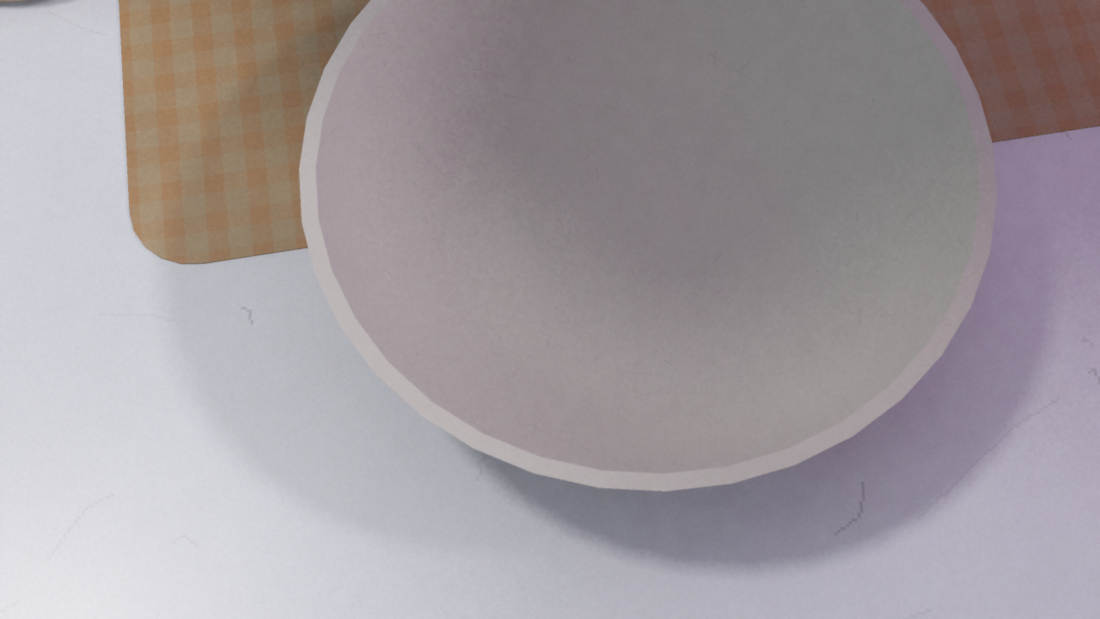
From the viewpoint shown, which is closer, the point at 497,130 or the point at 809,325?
the point at 809,325

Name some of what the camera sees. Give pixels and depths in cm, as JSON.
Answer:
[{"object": "bowl", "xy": [648, 223], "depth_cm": 29.2}]

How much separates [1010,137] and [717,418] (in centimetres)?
9.2

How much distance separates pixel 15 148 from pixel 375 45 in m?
0.084

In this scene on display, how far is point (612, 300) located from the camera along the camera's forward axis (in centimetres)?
28.5

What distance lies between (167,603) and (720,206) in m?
0.129

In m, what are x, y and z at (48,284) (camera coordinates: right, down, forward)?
(-0.100, -0.005, 0.294)

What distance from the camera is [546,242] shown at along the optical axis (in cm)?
29.1

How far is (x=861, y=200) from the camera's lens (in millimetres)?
286

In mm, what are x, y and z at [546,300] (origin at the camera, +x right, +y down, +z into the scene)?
(-1, -2, 285)

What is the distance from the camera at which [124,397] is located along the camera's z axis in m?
0.284

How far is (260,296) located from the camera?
0.292 metres

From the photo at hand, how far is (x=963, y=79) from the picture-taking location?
10.71 inches

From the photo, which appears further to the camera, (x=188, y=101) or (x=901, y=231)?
(x=188, y=101)

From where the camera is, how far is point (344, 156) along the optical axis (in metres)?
0.276

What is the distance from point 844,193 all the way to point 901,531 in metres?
0.067

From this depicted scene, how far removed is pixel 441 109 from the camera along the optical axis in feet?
0.965
